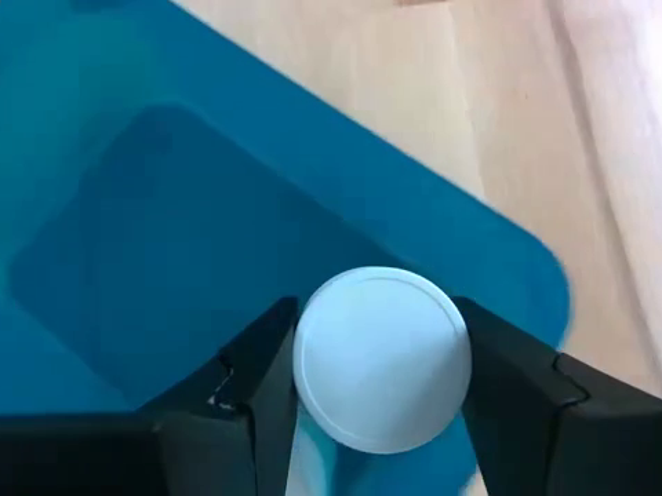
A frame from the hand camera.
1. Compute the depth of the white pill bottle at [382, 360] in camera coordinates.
about 87mm
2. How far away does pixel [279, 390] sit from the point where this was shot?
about 77mm
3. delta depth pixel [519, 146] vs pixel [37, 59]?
about 34mm
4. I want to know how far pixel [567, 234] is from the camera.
about 176mm
